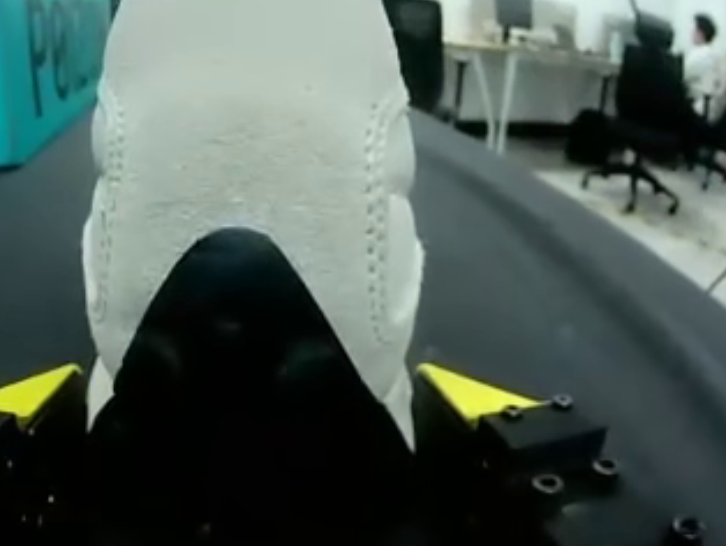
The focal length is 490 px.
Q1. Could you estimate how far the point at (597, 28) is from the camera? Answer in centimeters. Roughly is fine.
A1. Roughly 331 cm from the viewpoint.

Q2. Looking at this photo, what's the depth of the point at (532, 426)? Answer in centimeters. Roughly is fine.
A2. Looks like 8 cm.

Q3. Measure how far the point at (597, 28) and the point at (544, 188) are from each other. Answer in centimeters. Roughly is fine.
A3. It comes to 396 cm.

